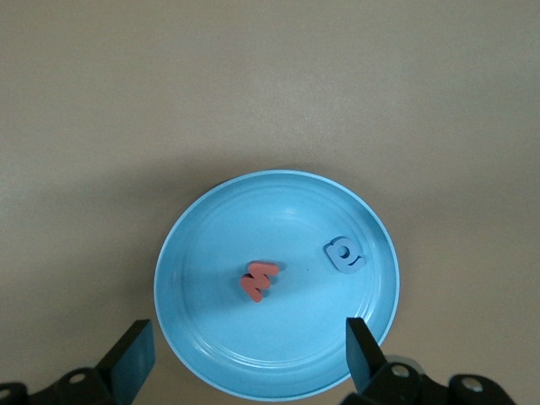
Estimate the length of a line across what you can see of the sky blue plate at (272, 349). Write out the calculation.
True size ~ 19.5 cm
Edges: (191, 370), (361, 200)
Apparent size = sqrt((361 - 191)**2 + (370 - 200)**2) = 240 px
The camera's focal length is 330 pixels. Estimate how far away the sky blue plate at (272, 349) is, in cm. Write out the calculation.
Depth = focal length * true size / apparent size = 330 * 19.5 / 240 = 26.8 cm
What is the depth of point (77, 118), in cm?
25.5
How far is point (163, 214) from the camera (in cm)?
27.0
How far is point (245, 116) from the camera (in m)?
0.262
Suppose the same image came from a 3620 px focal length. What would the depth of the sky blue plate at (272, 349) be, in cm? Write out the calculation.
Depth = focal length * true size / apparent size = 3620 * 19.5 / 240 = 294.1 cm
